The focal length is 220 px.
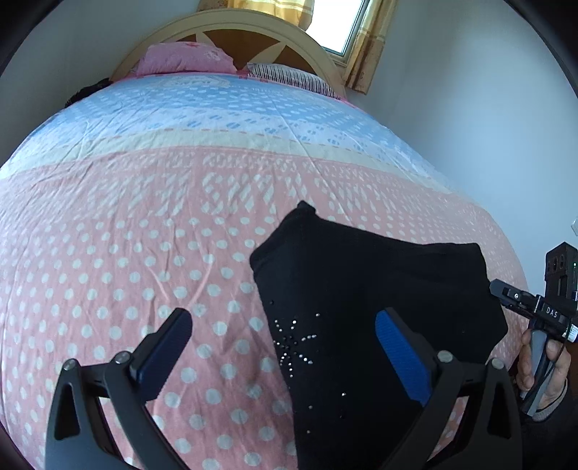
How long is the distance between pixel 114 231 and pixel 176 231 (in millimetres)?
63

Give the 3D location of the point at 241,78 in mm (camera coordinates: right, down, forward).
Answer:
(-214, -865, 875)

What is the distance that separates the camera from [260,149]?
32.0 cm

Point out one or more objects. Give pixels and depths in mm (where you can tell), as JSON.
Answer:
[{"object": "pink pillow", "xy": [180, 61]}, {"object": "black pants", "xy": [361, 300]}, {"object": "headboard", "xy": [252, 32]}, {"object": "striped pillow", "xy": [285, 75], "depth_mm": 1086}, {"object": "rhinestone star", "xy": [294, 340]}, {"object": "bedspread", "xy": [144, 216], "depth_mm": 178}]

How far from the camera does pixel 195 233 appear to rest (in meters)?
0.182

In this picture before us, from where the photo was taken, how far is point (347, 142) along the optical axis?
0.474m

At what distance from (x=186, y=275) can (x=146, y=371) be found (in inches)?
3.97

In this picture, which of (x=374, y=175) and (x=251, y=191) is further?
(x=374, y=175)

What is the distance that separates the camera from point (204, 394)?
0.330 feet

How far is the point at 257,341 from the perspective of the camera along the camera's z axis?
0.440ft

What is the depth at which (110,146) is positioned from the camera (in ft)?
0.781

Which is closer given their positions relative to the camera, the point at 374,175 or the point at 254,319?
the point at 254,319

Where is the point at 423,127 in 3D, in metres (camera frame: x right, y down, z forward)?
(1.214, -1.031, 1.394)

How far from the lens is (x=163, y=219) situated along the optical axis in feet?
0.598

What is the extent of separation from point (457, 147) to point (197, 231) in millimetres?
1812

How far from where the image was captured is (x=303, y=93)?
964 mm

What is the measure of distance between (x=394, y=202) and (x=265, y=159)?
21.4 centimetres
